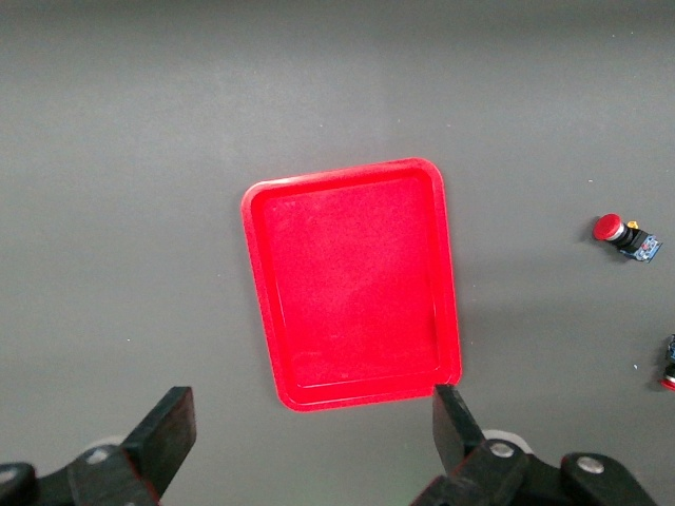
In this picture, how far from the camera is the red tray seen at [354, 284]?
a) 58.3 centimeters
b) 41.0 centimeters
a
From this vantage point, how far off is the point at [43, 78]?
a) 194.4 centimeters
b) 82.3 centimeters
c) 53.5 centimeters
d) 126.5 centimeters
c
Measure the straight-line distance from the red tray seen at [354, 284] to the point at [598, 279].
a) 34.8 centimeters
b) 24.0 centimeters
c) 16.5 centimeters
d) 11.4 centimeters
a
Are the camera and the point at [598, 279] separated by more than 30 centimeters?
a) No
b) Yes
b
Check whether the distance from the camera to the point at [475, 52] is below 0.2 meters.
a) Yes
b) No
b
